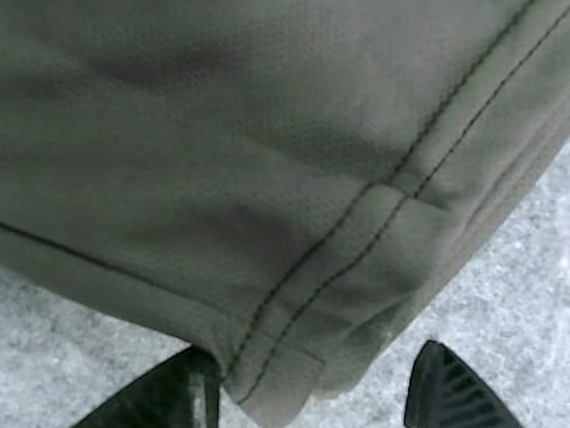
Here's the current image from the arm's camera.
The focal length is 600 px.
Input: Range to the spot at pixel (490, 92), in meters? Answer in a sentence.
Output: The spot at pixel (490, 92) lies at roughly 0.119 meters from the camera.
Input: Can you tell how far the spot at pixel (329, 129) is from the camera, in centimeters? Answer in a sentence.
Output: The spot at pixel (329, 129) appears at a camera distance of 11.8 centimeters.
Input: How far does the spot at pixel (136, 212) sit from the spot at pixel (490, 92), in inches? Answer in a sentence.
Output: The distance separating the spot at pixel (490, 92) and the spot at pixel (136, 212) is roughly 2.9 inches.
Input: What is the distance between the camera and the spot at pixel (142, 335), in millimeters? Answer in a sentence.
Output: Relative to the camera, the spot at pixel (142, 335) sits at a depth of 136 millimeters.
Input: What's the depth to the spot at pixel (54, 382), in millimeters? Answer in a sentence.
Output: The estimated depth of the spot at pixel (54, 382) from the camera is 135 millimeters.
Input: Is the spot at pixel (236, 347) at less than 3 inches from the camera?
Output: No
